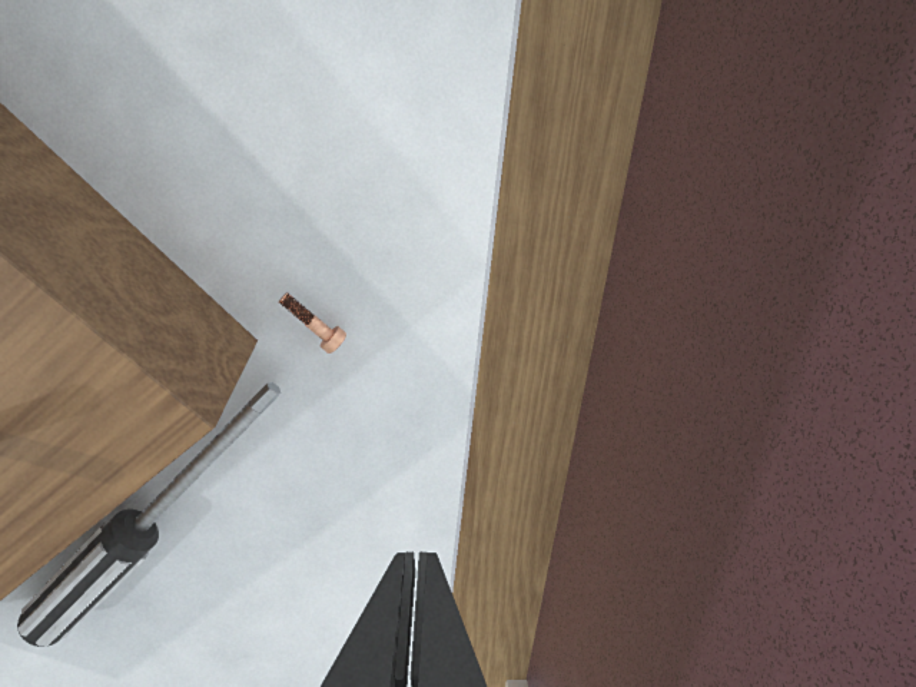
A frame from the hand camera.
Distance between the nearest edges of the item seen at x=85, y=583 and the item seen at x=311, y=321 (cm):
2.0
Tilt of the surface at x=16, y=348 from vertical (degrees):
90
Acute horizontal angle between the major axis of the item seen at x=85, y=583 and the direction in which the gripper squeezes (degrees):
44
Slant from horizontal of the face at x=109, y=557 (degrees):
9
